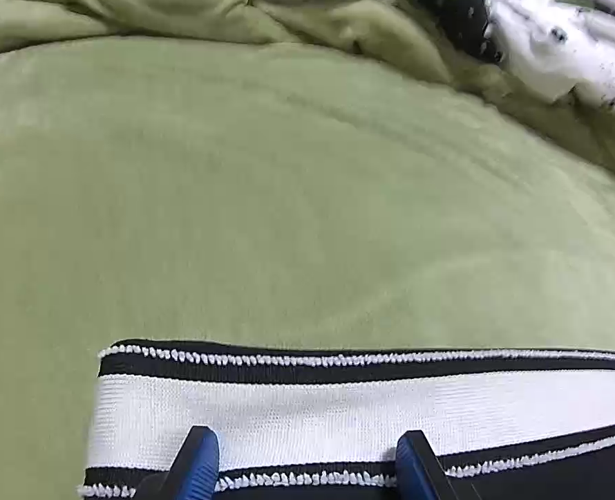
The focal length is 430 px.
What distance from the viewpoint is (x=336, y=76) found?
18.84 inches

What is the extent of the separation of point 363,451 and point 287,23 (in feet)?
1.857

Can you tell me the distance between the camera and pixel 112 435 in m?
0.109

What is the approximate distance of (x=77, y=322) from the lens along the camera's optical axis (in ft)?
0.525

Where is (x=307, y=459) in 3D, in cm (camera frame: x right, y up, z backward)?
(0.0, -6.2, -11.7)

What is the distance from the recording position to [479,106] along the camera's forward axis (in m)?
0.572

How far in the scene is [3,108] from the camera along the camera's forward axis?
30.1 centimetres

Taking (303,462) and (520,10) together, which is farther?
(520,10)

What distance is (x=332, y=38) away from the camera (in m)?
0.546

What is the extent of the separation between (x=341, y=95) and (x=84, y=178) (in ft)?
0.930

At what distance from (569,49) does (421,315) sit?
532 mm

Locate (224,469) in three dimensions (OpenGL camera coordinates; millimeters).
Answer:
(-24, -63, -110)

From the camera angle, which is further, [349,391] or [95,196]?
[95,196]

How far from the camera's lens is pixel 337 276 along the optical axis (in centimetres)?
21.7

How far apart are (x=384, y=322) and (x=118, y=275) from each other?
5.07 inches

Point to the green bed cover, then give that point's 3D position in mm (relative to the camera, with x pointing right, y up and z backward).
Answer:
(175,197), at (-76, 32, -238)

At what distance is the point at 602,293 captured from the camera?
0.288 m

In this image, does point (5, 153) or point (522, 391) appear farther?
point (5, 153)

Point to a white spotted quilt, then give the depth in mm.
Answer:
(555, 38), 485 mm
